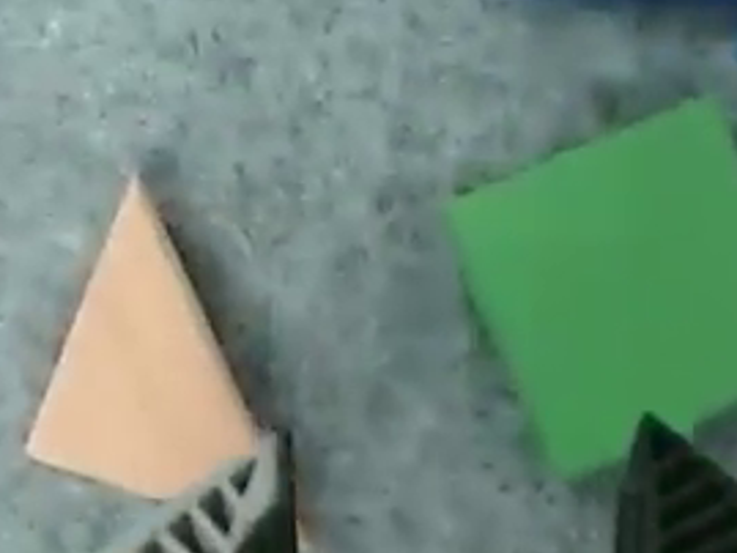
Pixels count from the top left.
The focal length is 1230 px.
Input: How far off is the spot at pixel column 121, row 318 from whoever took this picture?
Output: 5.6 in
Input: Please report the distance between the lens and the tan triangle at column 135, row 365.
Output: 5.6 in
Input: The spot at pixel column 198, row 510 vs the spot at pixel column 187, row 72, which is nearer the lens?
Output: the spot at pixel column 198, row 510
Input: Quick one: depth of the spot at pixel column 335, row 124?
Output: 6.1 in
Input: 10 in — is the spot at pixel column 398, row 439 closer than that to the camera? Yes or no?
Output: yes
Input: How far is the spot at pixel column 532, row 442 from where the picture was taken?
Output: 6.0 in
